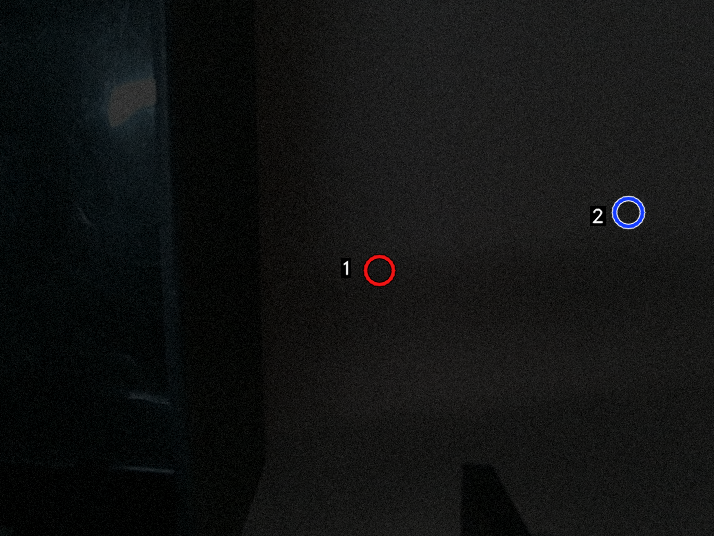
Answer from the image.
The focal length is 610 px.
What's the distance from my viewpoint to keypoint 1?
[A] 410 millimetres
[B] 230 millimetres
[B] 230 millimetres
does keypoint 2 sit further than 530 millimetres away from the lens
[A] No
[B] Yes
[A] No
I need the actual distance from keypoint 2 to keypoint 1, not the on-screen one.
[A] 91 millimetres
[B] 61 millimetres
[A] 91 millimetres
